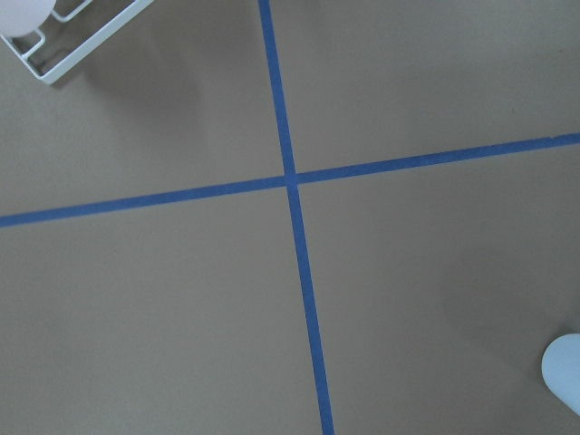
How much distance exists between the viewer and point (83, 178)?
14.87 inches

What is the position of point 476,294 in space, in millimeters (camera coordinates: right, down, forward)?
(162, 65, 367)

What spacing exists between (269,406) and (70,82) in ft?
1.117

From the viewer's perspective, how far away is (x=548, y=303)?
0.365 metres

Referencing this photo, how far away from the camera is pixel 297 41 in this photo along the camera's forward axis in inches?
15.03

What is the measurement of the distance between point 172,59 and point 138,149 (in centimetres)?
8.7

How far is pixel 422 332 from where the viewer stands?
0.366m

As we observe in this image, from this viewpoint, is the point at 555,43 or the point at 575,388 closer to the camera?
the point at 575,388

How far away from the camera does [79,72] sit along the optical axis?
383mm

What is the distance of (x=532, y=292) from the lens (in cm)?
36.6

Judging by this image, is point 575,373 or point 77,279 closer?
point 575,373

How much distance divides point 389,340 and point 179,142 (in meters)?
0.254

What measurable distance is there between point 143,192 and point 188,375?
0.166 meters

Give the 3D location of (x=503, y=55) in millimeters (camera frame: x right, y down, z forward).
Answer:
(192, -148, 378)

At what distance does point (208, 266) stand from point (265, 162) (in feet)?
0.344

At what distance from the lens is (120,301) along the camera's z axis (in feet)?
1.219

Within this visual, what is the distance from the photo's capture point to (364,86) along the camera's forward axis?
0.379 metres

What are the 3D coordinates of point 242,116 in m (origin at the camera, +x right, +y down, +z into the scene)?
(-0.043, -0.093, 0.379)

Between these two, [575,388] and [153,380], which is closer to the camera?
[575,388]

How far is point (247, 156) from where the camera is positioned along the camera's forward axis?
0.377m

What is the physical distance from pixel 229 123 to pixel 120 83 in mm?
107
